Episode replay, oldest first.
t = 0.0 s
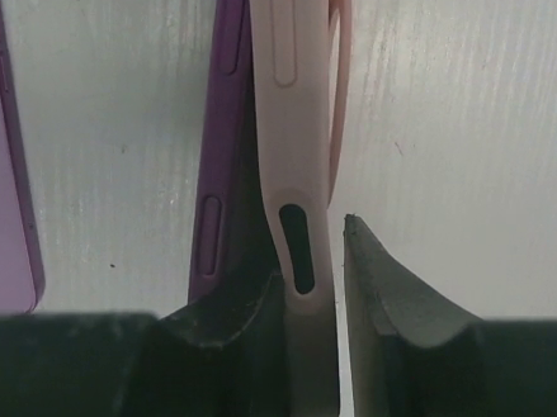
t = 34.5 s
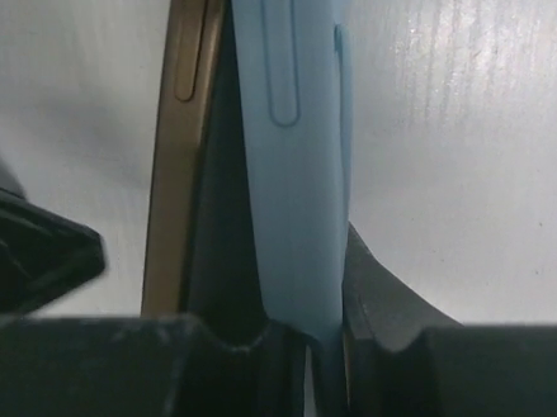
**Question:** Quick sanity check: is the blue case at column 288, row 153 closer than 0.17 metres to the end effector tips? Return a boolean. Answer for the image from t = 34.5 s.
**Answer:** True

